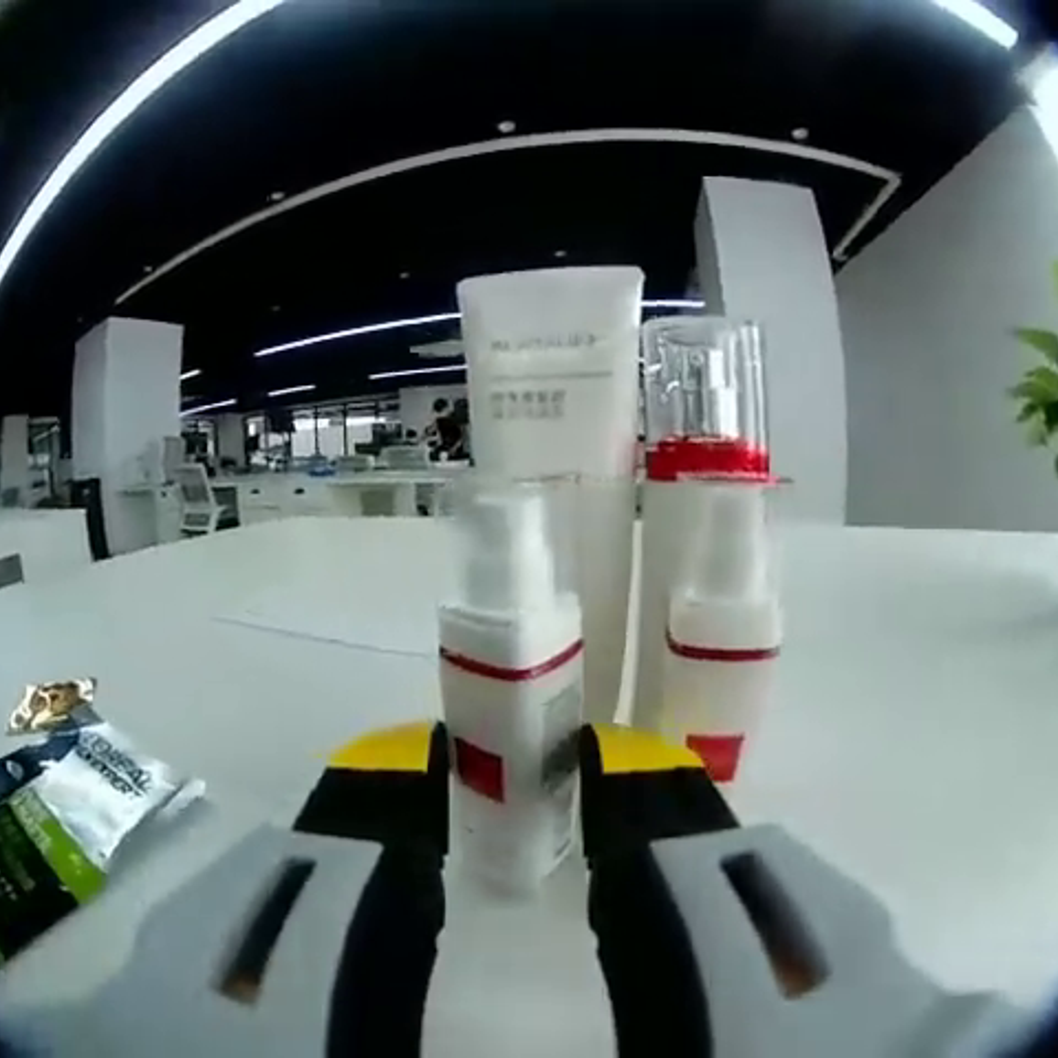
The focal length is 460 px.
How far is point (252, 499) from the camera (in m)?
2.607
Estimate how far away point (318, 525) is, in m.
0.814
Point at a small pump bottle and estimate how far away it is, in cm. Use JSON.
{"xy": [508, 633], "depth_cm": 9.2}
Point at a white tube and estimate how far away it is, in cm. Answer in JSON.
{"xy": [547, 336], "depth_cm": 13.0}
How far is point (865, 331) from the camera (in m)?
2.366
